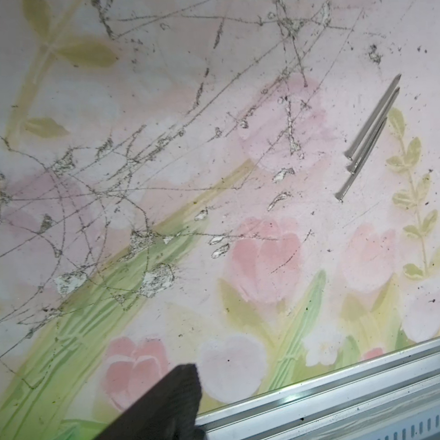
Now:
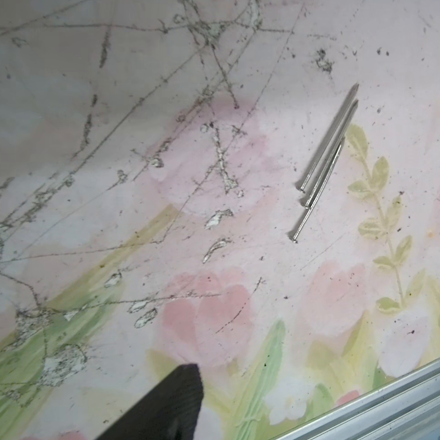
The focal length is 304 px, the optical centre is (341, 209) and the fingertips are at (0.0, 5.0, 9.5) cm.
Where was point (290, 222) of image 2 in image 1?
[338, 185]
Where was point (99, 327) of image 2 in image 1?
[186, 252]
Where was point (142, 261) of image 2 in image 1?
[224, 202]
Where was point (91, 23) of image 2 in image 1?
[212, 15]
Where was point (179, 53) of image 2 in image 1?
[268, 41]
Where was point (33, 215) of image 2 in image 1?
[154, 156]
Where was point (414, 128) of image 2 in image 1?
out of view
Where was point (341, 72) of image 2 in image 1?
[387, 63]
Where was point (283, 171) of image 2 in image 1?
[336, 141]
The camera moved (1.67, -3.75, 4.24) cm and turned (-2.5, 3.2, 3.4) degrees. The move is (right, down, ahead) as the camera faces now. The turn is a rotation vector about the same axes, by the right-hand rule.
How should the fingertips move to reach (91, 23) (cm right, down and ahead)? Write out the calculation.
In image 1: (212, 15)
Lens distortion: small
With the camera's turn undone = (212, 15) rotated by (2.5, -3.2, -3.4) degrees = (175, -1)
Shift in x = 175 - 91 = 84 px
Pixels from centre = 175 - 341 = -166 px
Depth = (focal length * move right - pixels from centre * move ahead) / shift = (304 * 1.67 - (-166) * 4.24) / 84 = (507.68 - (-703.84)) / 84 = 1211.52 / 84 = 14.4 cm
Right of the camera: about -11.9 cm
Down from the camera: about -8.3 cm
From the fingertips = (right, down, depth) - fingertips = (-11.9, -8.3, 14.4) - (0.0, 5.0, 9.5) = (-11.9, -13.3, 4.9) cm
Between the fingers? no
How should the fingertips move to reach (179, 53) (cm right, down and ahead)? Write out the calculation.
In image 1: (268, 41)
Lens distortion: small
With the camera's turn undone = (268, 41) rotated by (2.5, -3.2, -3.4) degrees = (237, 26)
Shift in x = 237 - 179 = 58 px
Pixels from centre = 237 - 341 = -104 px
Depth = (focal length * move right - pixels from centre * move ahead) / shift = (304 * 1.67 - (-104) * 4.24) / 58 = (507.68 - (-440.96)) / 58 = 948.64 / 58 = 16.4 cm
Right of the camera: about -8.8 cm
Down from the camera: about -7.9 cm
From the fingertips = (right, down, depth) - fingertips = (-8.8, -7.9, 16.4) - (0.0, 5.0, 9.5) = (-8.8, -12.9, 6.9) cm
Between the fingers? no
